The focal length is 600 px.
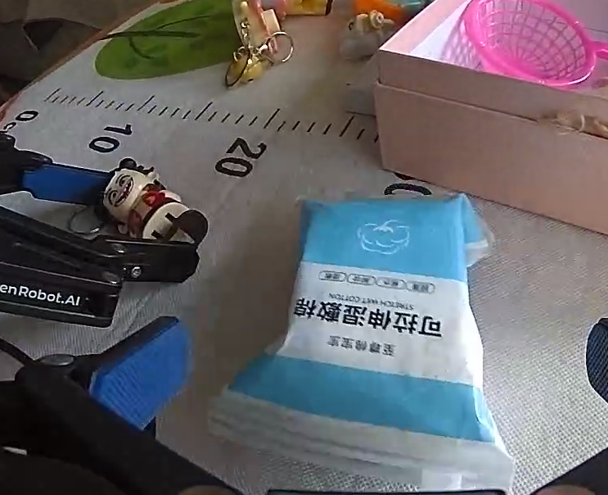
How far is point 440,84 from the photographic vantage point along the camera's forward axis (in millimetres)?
256

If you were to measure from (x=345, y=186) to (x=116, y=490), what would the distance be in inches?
10.03

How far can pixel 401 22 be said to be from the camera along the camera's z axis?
39.0cm

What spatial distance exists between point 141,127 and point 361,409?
28.5cm

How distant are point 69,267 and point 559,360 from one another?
0.601 feet

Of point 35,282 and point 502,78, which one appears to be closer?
point 35,282

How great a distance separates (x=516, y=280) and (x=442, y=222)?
0.179ft

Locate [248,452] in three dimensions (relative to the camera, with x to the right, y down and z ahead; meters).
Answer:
(-0.021, 0.074, 0.212)

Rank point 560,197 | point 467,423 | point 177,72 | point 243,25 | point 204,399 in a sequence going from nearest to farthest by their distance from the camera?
1. point 467,423
2. point 204,399
3. point 560,197
4. point 243,25
5. point 177,72

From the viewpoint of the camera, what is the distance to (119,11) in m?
1.059

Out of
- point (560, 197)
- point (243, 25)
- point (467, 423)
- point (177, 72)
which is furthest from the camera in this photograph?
point (177, 72)

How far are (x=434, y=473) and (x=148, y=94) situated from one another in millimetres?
344

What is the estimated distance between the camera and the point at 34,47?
121.7cm

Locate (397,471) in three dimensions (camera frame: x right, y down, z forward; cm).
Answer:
(2.2, 5.7, 14.6)

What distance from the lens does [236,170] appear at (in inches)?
13.12

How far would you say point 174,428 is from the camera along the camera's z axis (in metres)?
0.225

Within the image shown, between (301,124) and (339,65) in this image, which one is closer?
(301,124)

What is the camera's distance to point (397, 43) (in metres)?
0.271

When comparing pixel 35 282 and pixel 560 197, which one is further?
pixel 560 197

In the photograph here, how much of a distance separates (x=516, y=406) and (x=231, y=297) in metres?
0.129

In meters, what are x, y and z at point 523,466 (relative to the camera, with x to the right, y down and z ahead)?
(0.071, 0.076, 0.188)

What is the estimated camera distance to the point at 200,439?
0.722 ft

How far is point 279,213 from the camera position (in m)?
0.302
